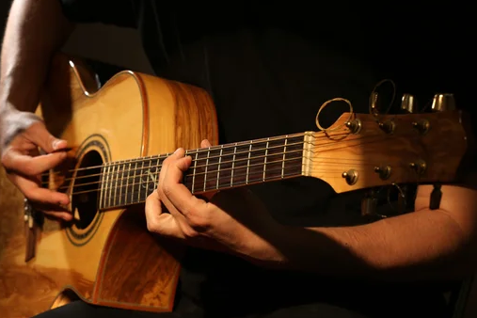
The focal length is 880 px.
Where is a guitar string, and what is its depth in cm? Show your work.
Position in the image: (316, 150)
Endpoints: (42, 183), (415, 133)
Span in pixels = √((415 - 42)² + (183 - 133)²) = 376 px
Real span ≈ 37.0 cm
Distance from the camera = focal length · real span / span in pixels = 880 · 37.0 / 376 = 86.6 cm
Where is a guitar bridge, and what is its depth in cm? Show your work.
Position in the image: (31, 230)
Endpoints: (27, 199), (31, 259)
Span in pixels = √((31 - 27)² + (259 - 199)²) = 60 px
Real span ≈ 8.4 cm
Distance from the camera = focal length · real span / span in pixels = 880 · 8.4 / 60 = 123.2 cm
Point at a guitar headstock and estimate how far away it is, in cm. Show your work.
Position in the image: (389, 150)
Endpoints: (305, 155), (467, 140)
Span in pixels = √((467 - 305)² + (155 - 140)²) = 163 px
Real span ≈ 15.4 cm
Distance from the camera = focal length · real span / span in pixels = 880 · 15.4 / 163 = 83.1 cm
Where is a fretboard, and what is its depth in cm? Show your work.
Position in the image: (206, 168)
Endpoints: (82, 189), (310, 150)
Span in pixels = √((310 - 82)² + (189 - 150)²) = 231 px
Real span ≈ 24.6 cm
Distance from the camera = focal length · real span / span in pixels = 880 · 24.6 / 231 = 93.7 cm
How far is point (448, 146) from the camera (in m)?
0.815
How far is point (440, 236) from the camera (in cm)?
92.9
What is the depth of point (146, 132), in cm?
106.1
